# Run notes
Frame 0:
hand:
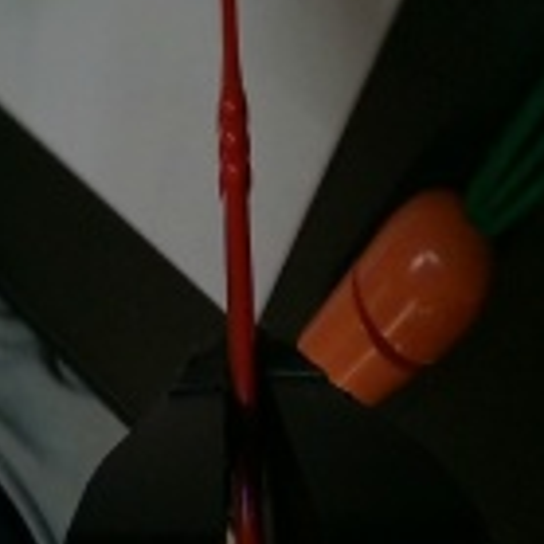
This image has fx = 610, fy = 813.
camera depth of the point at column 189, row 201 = 230 mm
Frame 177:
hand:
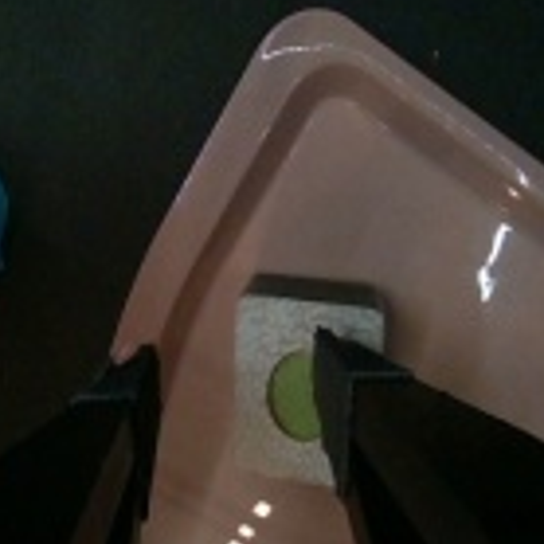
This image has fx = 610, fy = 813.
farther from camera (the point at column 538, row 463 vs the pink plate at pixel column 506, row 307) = The pink plate at pixel column 506, row 307
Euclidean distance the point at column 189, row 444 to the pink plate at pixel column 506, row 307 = 88 mm
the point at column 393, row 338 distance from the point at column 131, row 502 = 78 mm
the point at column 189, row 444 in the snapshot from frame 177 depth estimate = 170 mm
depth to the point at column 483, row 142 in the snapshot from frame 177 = 149 mm
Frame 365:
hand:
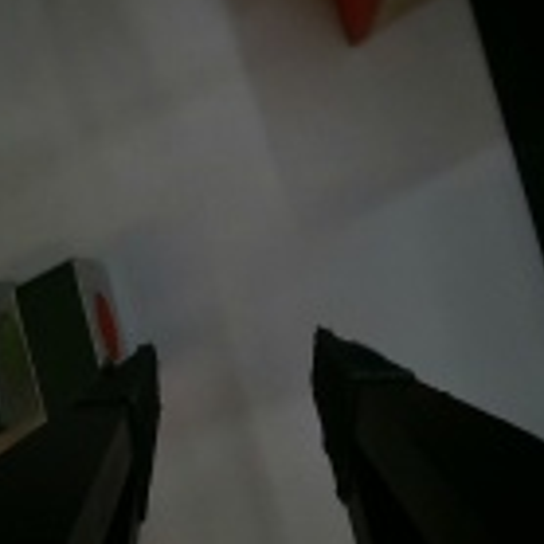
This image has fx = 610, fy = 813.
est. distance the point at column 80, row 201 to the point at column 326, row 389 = 98 mm
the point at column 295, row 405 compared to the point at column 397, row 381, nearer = The point at column 397, row 381
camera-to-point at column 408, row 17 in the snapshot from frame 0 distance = 172 mm
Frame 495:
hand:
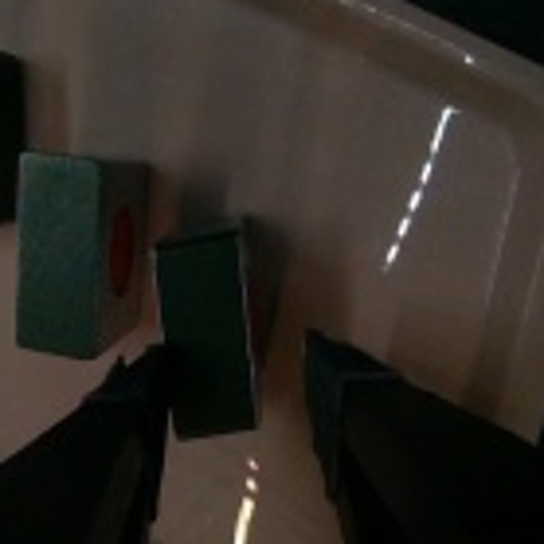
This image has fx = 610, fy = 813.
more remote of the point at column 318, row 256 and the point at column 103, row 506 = The point at column 318, row 256
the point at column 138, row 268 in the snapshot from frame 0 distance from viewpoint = 255 mm
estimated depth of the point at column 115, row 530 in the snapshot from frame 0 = 74 mm
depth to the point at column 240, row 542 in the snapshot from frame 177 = 172 mm
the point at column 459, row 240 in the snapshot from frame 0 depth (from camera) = 179 mm
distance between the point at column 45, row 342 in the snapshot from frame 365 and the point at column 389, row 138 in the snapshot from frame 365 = 114 mm
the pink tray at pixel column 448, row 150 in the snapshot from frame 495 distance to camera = 159 mm
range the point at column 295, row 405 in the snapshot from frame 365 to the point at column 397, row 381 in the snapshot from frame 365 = 84 mm
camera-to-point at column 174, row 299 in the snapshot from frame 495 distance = 135 mm
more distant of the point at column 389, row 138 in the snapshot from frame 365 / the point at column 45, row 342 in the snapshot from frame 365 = The point at column 389, row 138 in the snapshot from frame 365
